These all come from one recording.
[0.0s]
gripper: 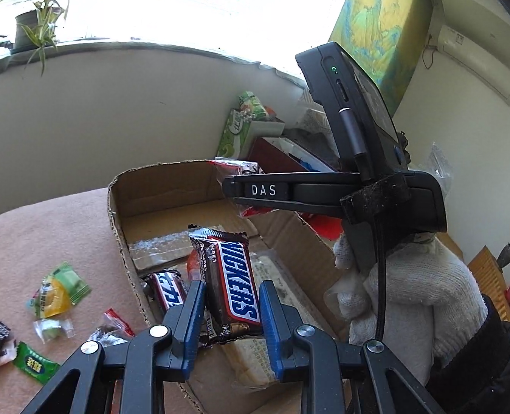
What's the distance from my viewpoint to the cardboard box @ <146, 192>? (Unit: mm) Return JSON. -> {"answer_mm": 228}
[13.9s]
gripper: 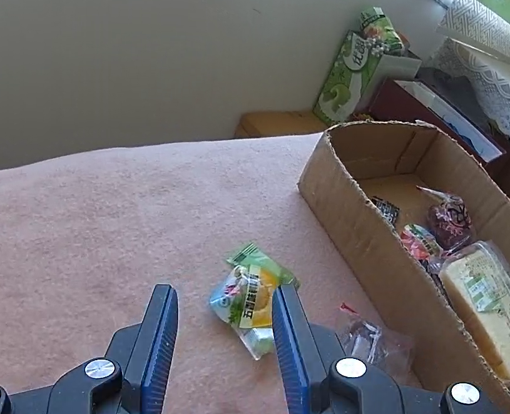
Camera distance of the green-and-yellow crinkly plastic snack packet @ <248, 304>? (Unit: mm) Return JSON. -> {"answer_mm": 216}
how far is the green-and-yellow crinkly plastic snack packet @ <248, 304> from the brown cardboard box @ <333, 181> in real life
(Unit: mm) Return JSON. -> {"answer_mm": 110}
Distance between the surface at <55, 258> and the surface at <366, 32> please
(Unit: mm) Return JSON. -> {"answer_mm": 838}
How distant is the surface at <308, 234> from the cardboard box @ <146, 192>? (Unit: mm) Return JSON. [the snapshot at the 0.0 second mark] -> {"answer_mm": 174}
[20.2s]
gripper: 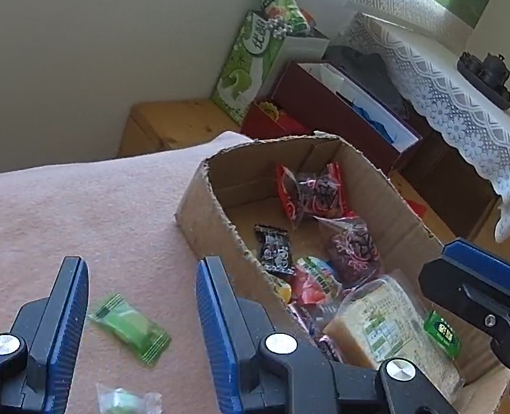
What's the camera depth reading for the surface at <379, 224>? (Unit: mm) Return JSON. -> {"answer_mm": 355}
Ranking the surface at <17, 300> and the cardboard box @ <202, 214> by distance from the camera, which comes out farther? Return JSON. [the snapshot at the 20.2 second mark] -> {"answer": "cardboard box @ <202, 214>"}
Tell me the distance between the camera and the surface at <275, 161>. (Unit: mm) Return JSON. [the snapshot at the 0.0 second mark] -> {"answer_mm": 760}
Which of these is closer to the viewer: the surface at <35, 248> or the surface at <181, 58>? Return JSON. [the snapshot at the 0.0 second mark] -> {"answer": "surface at <35, 248>"}
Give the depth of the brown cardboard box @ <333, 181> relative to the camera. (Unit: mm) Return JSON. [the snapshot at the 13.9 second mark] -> {"answer_mm": 271}
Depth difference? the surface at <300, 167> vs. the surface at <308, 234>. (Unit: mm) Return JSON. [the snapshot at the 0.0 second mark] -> {"answer_mm": 474}
